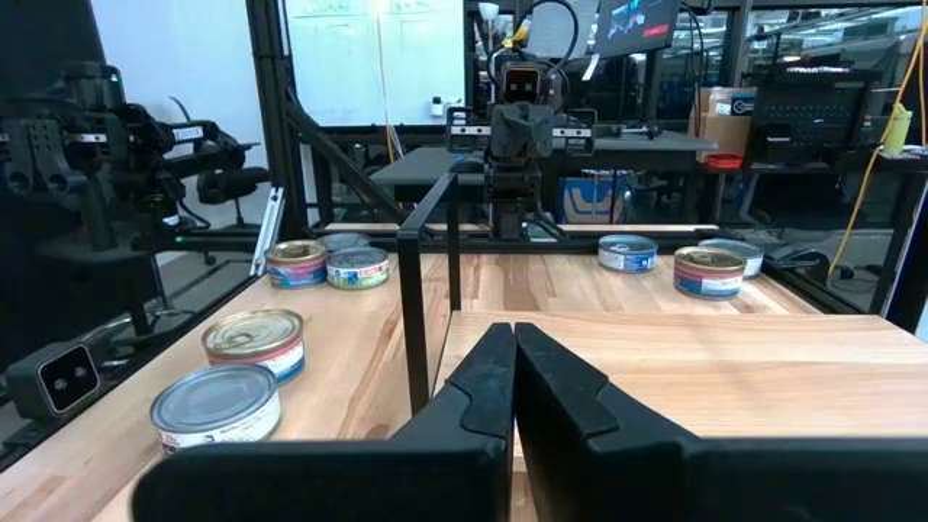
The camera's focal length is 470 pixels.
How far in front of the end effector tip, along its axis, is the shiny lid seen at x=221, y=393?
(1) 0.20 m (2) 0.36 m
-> 1
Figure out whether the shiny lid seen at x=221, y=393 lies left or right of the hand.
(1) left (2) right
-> 1
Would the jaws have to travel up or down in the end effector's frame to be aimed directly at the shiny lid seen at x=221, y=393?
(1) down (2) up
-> 1
